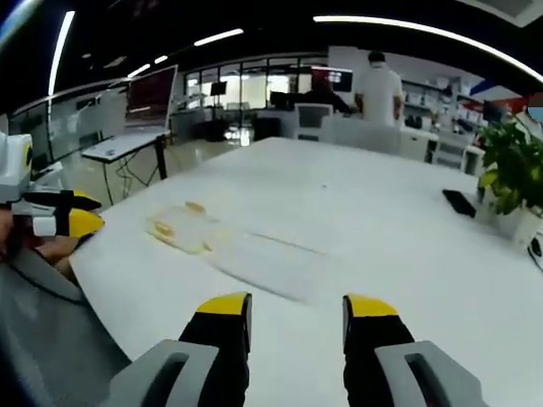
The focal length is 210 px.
the surface at (140,218) z distance from camera: 18 inches
the surface at (138,198) z distance from camera: 22 inches
the surface at (275,350) z distance from camera: 8 inches
